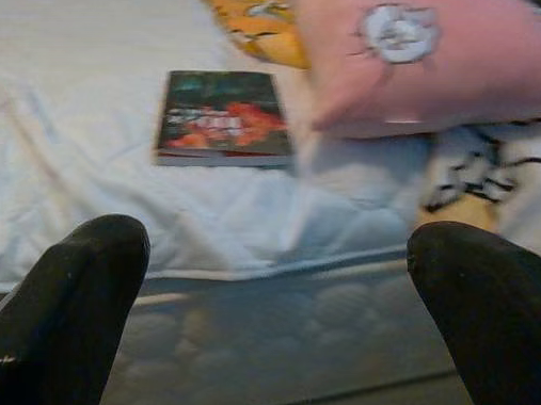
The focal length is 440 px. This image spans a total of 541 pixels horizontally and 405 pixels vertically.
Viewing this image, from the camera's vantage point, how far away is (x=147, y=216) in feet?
1.278

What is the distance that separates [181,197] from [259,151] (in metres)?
0.095

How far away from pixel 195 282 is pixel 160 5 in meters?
0.758

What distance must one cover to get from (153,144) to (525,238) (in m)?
0.377

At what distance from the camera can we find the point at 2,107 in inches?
18.98

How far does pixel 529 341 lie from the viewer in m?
0.066

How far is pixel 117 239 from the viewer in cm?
8.4

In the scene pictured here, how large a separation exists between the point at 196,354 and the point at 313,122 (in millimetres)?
272

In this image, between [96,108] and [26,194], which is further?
[96,108]

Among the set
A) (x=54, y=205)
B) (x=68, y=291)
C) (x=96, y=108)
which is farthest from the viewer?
(x=96, y=108)

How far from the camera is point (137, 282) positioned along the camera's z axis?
0.096 m

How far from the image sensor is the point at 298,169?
1.523ft

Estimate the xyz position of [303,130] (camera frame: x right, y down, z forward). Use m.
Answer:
(0.038, -0.083, 0.498)

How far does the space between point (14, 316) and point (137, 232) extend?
0.037 m

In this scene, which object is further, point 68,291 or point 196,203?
point 196,203

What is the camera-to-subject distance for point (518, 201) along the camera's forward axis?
0.441m

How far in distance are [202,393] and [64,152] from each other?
12.25 inches

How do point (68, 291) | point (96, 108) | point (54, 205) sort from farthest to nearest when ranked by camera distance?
point (96, 108) > point (54, 205) > point (68, 291)

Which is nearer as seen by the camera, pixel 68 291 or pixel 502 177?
pixel 68 291

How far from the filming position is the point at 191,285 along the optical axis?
0.406 meters

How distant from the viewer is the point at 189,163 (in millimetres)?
425

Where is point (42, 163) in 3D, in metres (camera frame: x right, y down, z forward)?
(-0.221, -0.038, 0.407)

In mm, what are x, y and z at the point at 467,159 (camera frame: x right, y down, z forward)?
(211, -46, 472)
